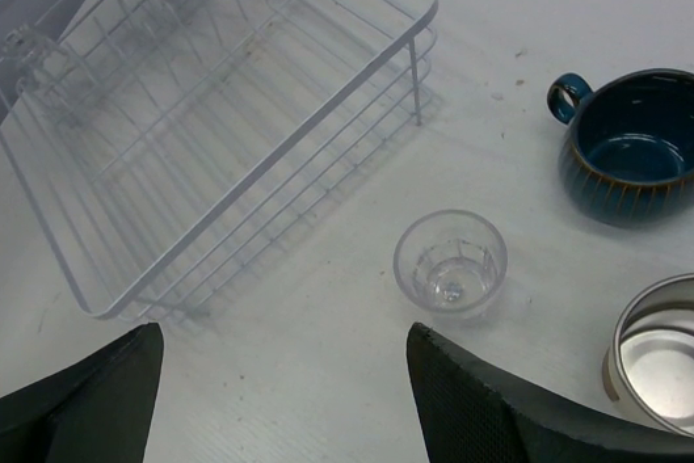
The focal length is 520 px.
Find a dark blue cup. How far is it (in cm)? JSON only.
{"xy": [626, 163], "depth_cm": 34.0}
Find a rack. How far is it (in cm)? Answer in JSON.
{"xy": [218, 81], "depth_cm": 52.3}
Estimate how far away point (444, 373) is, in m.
0.114
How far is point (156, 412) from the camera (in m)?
0.420
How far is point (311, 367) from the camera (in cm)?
38.2
